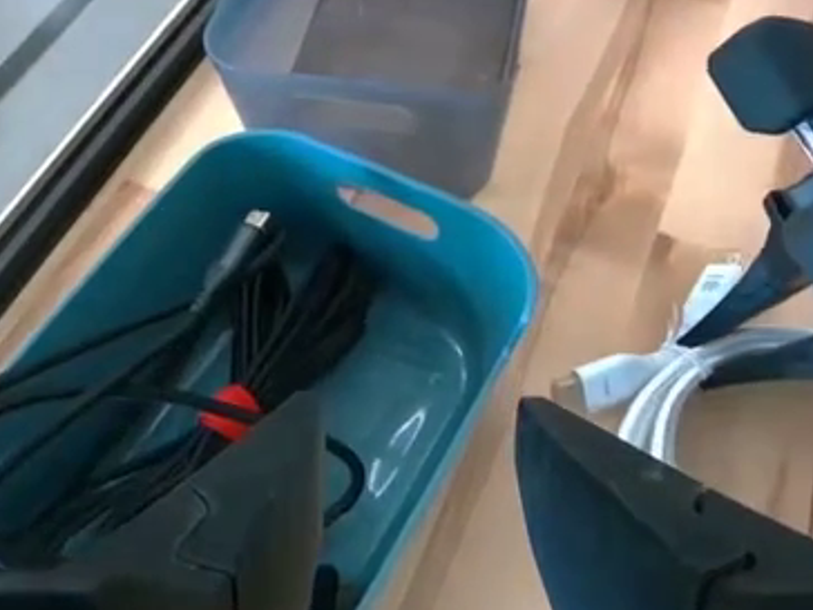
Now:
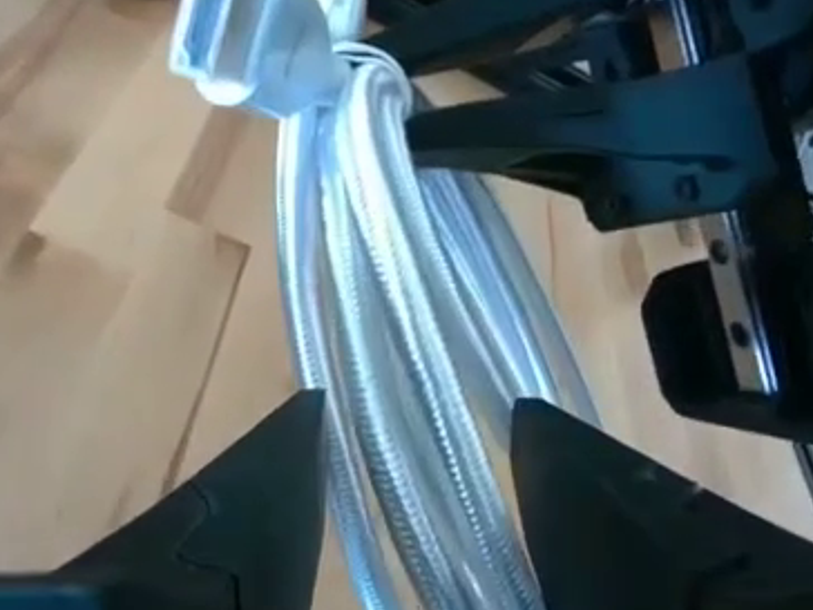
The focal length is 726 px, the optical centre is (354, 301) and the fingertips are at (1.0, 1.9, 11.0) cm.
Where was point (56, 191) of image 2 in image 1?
[673, 190]
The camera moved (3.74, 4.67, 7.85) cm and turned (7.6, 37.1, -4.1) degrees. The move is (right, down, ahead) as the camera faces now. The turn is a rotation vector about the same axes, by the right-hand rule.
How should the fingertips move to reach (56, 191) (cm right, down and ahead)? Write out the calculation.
Match in image 1: (673, 190)
Lens distortion: small
Corrected for the turn = (673, 190) rotated by (-7.6, -37.1, 4.1) degrees = (184, 299)
Shift in x = 184 - 56 = 128 px
Pixels from centre = 184 - 354 = -170 px
Depth = (focal length · move right - pixels from centre · move ahead) / shift = (726 · 3.74 - (-170) · 7.85) / 128 = (2715.24 - (-1334.5)) / 128 = 4049.74 / 128 = 31.6 cm
Right of the camera = (x - centre x) · depth / focal length = (56 - 354) · 31.6 / 726 = -13.0 cm
Down from the camera = (y - centre y) · depth / focal length = (191 - 301) · 31.6 / 726 = -4.8 cm
Offset = (right, down, depth) - fingertips = (-13.0, -4.8, 31.6) - (1.0, 1.9, 11.0) = (-14.0, -6.7, 20.6) cm
Is that point where the fingertips would close? no
